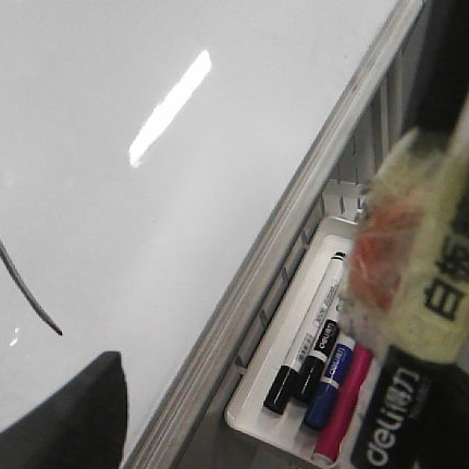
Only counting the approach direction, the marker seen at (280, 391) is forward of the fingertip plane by 0.22 meters.
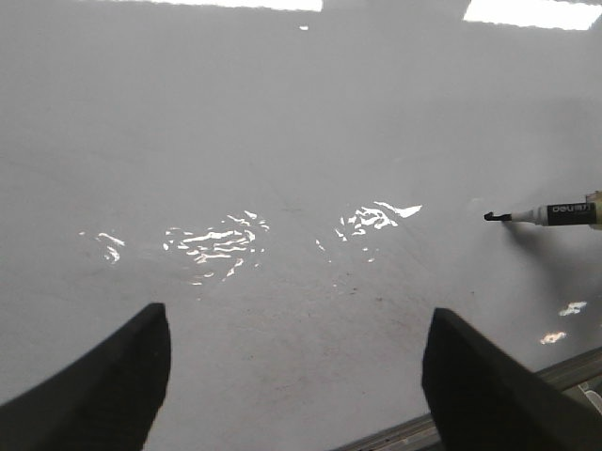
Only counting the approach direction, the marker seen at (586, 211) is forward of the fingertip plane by 0.15 meters.
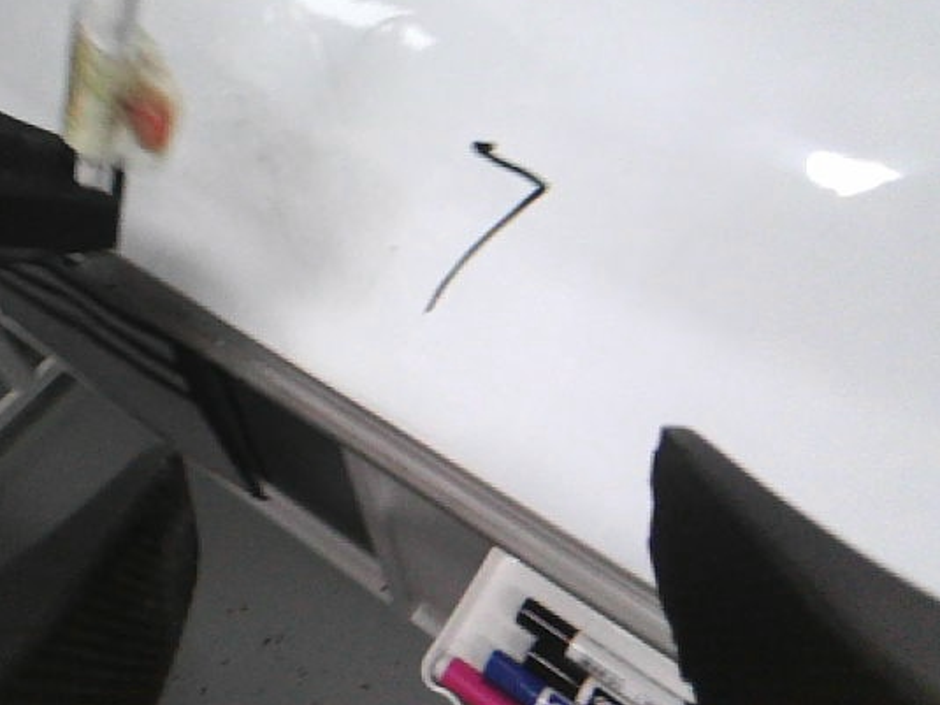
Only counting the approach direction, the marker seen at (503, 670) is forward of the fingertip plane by 0.23 meters.
